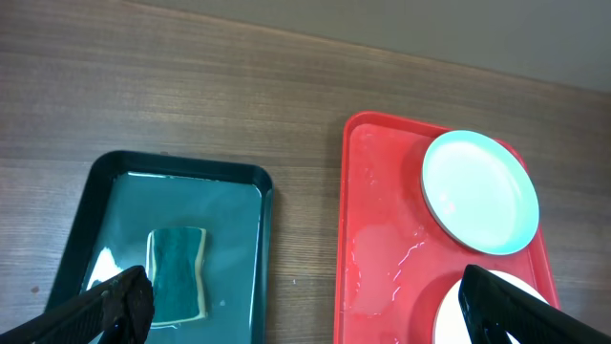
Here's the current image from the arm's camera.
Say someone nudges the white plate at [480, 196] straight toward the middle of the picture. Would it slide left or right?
left

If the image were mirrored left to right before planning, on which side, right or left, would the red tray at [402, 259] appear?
left

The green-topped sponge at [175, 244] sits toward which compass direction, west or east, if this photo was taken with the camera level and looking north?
west

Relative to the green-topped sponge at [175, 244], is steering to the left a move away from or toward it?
toward

